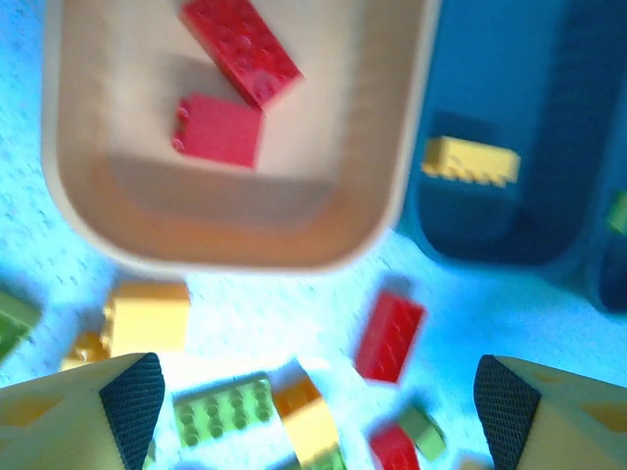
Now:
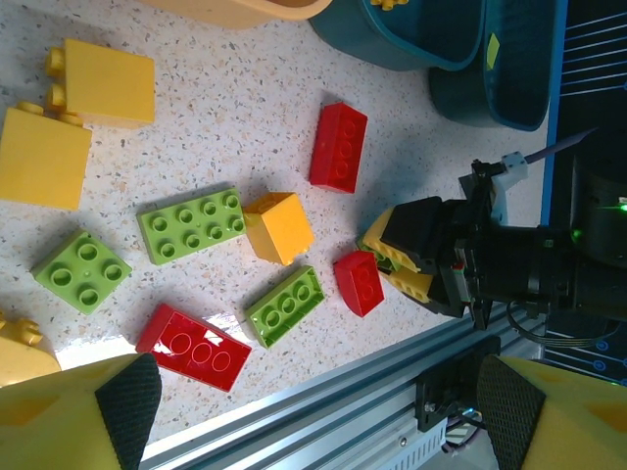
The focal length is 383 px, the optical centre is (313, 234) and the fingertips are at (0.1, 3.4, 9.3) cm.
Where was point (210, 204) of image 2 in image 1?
[236, 398]
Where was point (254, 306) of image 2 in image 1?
out of view
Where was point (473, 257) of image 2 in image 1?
out of view
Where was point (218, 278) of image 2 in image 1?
[243, 452]
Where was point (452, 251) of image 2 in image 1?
out of view
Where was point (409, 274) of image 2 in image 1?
out of view
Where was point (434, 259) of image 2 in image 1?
out of view
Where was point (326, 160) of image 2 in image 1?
[372, 350]
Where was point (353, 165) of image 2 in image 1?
[400, 358]
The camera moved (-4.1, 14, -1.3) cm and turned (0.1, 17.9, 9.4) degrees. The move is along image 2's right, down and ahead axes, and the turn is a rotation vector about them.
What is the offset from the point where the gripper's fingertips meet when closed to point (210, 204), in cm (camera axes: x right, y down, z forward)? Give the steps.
Match in image 1: (236, 398)
Lens distortion: small
Without the rotation = (236, 398) rotated by (-0.1, -17.9, -9.4) degrees = (132, 439)
Parallax in y = 439 - 204 = 235 px
Pixels from centre = 439 - 234 = 205 px
Depth = (focal length * move down - pixels from centre * move ahead) / parallax = (383 * 14 - 205 * (-1.3)) / 235 = (5362 - (-266.5)) / 235 = 5628.5 / 235 = 24.0 cm
Right of the camera = (x - centre x) * depth / focal length = (210 - 313) * 24.0 / 383 = -6.5 cm
Down from the camera = (y - centre y) * depth / focal length = (204 - 234) * 24.0 / 383 = -1.9 cm
From the fingertips = (right, down, depth) - fingertips = (-6.5, -1.9, 24.0) - (0.1, 3.4, 9.3) = (-6.6, -5.3, 14.7) cm
Is that point where the fingertips would close? no
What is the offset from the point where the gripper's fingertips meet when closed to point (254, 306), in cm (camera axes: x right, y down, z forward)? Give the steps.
Match in image 1: out of view, so can't triangulate
Depth ≈ 27.0 cm
Right of the camera = (x - centre x) * depth / focal length = (254 - 313) * 27.0 / 383 = -4.2 cm
Down from the camera = (y - centre y) * depth / focal length = (306 - 234) * 27.0 / 383 = 5.1 cm
From the fingertips = (right, down, depth) - fingertips = (-4.2, 5.1, 27.0) - (0.1, 3.4, 9.3) = (-4.3, 1.7, 17.7) cm
Is that point where the fingertips would close? no
